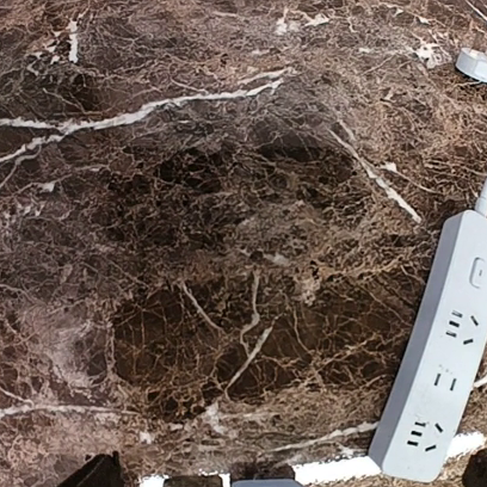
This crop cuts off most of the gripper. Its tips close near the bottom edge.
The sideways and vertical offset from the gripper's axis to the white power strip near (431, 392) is 8.2 cm to the right and 7.4 cm down.
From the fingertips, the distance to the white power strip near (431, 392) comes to 15.9 cm.
